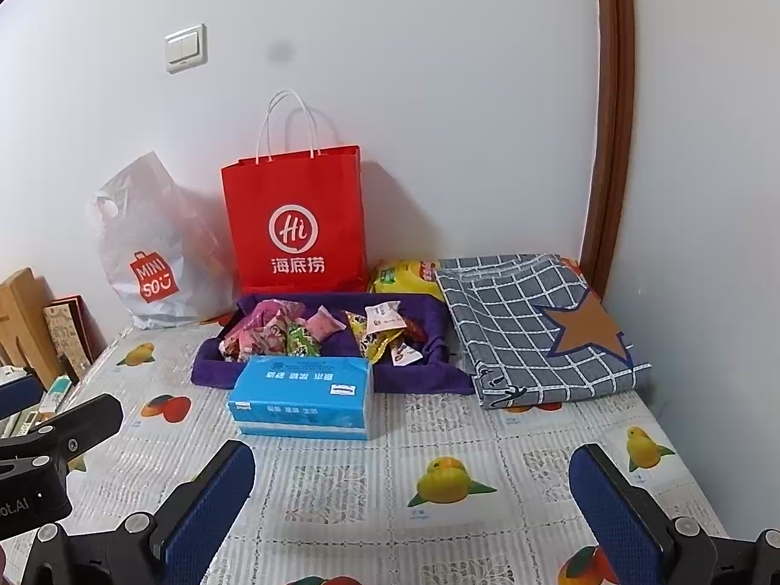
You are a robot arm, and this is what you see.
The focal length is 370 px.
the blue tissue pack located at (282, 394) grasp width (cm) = 9.3
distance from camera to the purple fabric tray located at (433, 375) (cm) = 46.0
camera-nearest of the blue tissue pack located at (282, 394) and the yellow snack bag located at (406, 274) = blue tissue pack
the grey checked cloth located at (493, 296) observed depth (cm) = 62.4
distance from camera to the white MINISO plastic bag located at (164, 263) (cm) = 53.0
